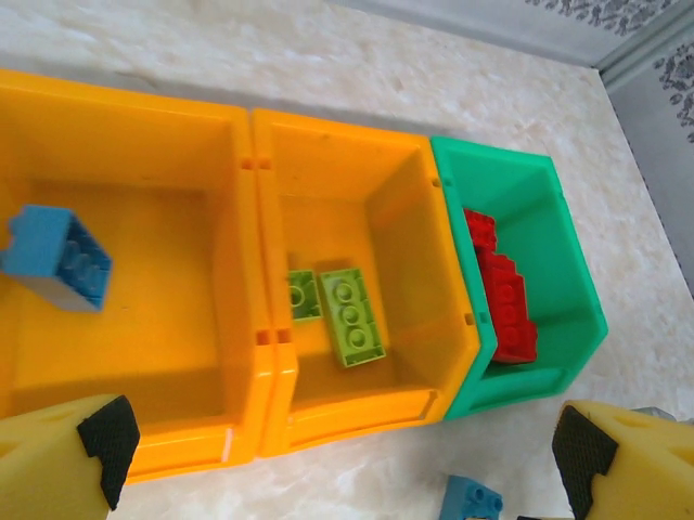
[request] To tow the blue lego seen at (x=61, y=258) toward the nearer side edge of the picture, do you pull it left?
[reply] yes
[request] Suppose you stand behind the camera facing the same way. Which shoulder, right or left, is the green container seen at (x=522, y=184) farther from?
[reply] left
